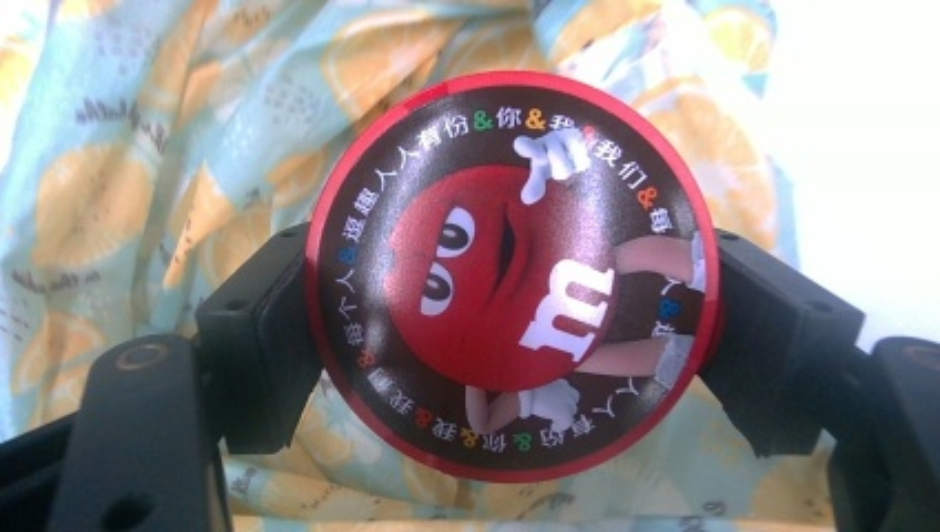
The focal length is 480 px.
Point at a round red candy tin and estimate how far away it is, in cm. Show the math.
Position in the image: (513, 256)
Edges: (307, 277), (714, 277)
Size in pixels = 714 - 307 = 407 px
Actual size: about 7.0 cm
Depth = focal length * actual size / size in pixels = 480 * 7.0 / 407 = 8.3 cm
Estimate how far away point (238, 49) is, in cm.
17.5
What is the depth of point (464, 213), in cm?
8.1
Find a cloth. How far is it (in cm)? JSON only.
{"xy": [187, 107], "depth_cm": 17.2}
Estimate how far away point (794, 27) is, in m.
0.163
